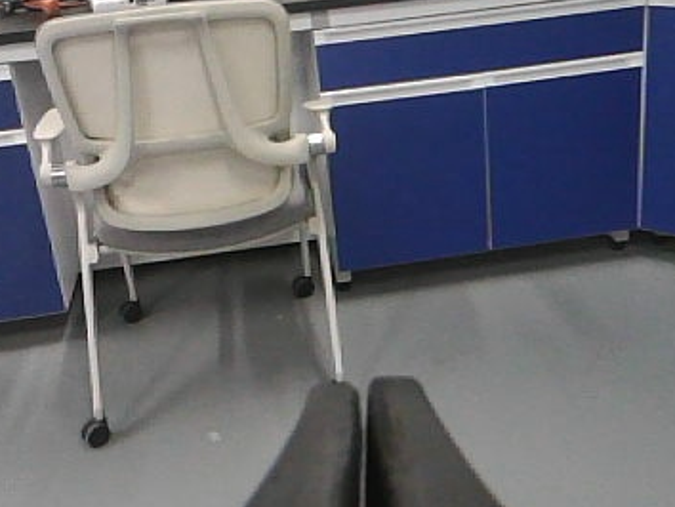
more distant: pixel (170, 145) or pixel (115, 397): Pixel (115, 397)
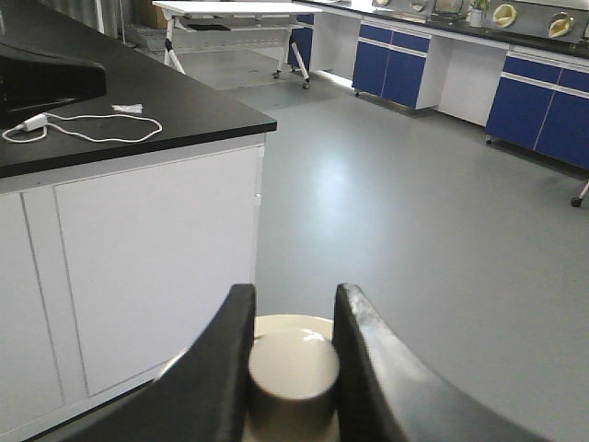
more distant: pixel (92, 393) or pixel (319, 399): Pixel (92, 393)
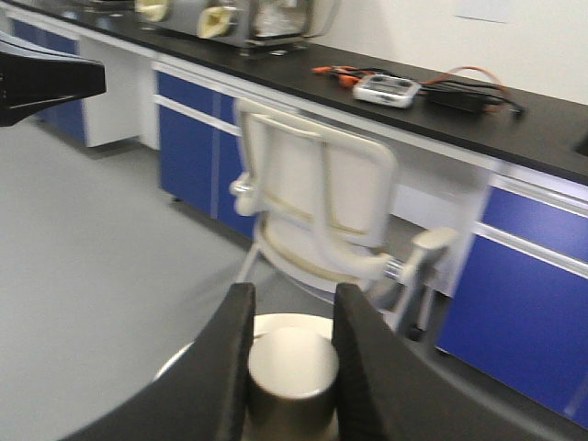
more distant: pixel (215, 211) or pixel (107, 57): Pixel (107, 57)
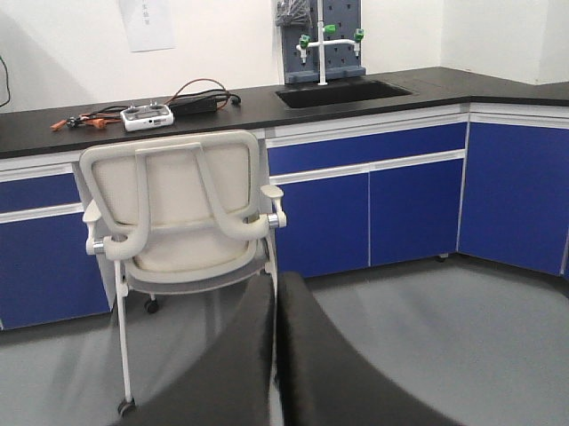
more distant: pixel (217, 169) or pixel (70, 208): Pixel (70, 208)
